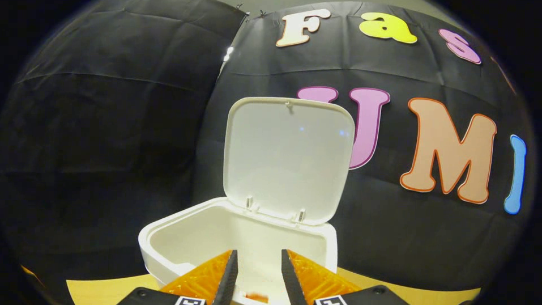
Q: Estimate how far from the lens the surface at [99, 175] is.
A: 505 millimetres
Q: Let me know how far beyond the surface at [335, 137] the surface at [408, 161] sits along the viewing direction.
A: 192 millimetres
Q: How far is the lid at [287, 157] from where the picture was taken?
A: 267 millimetres
Q: Can you tell how much farther the camera is from the surface at [258, 50] than from the surface at [303, 285]?
A: 751 millimetres
Q: Let me know how far beyond the surface at [355, 248] the surface at [242, 50] sits along the viewing direction.
A: 420 millimetres
Q: Distance, the surface at [355, 248] to the lid at [287, 157]?
A: 457 millimetres
